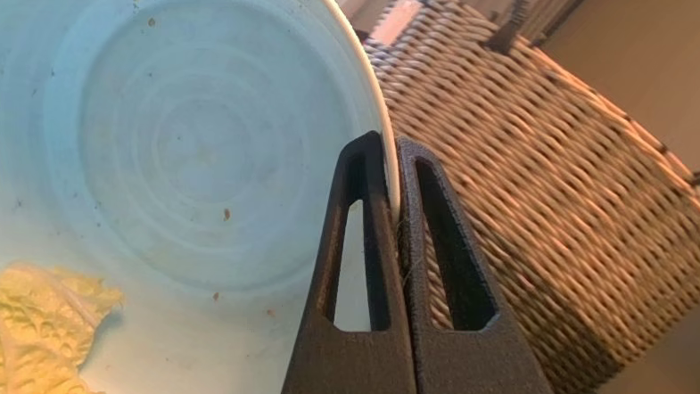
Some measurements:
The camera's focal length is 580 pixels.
[request] Compute the depth difference, the woven basket at (545, 189) minus point (156, 185).
[reply] 0.295 m
[request] camera to point (197, 195) distance pls
[reply] 0.180 m
[request] What's the camera's distance to point (615, 261)?
[reply] 0.462 m
[request] Of point (178, 281) and point (615, 161), which sits deeper in the scene?
[reply] point (615, 161)
